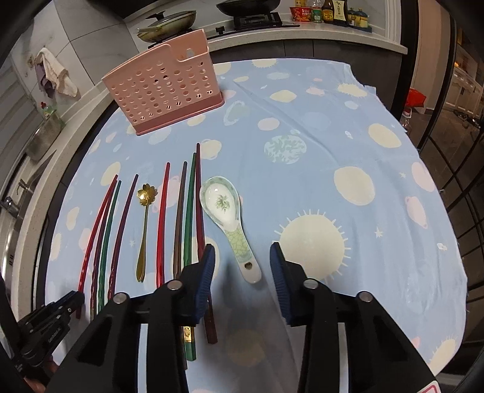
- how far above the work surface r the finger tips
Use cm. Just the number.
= 3.1
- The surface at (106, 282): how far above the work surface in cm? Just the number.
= 0.0
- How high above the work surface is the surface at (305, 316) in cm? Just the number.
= 7.9
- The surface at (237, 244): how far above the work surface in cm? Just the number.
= 1.6
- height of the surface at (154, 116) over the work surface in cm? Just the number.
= 2.5
